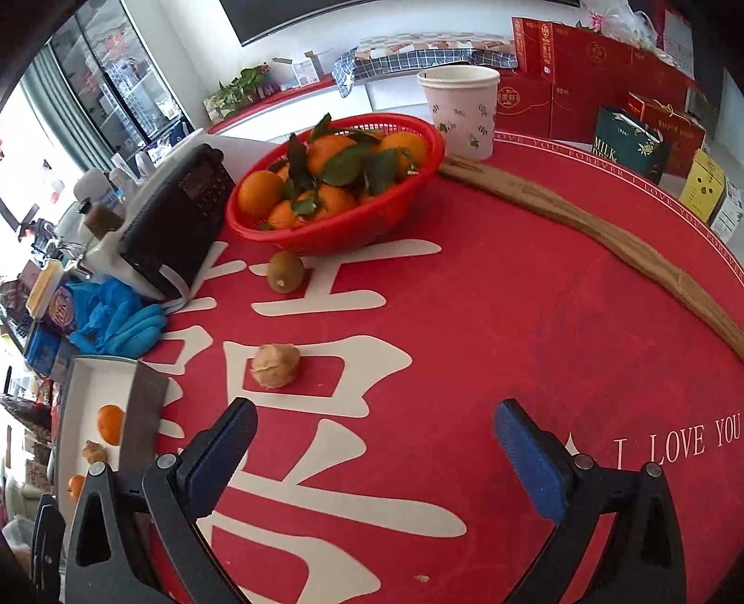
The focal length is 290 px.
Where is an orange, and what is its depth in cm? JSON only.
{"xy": [259, 192], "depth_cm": 18.0}
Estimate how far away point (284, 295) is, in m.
0.20
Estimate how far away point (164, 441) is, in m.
0.16
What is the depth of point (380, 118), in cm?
21.1
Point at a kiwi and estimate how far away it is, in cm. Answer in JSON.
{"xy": [285, 275], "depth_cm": 17.7}
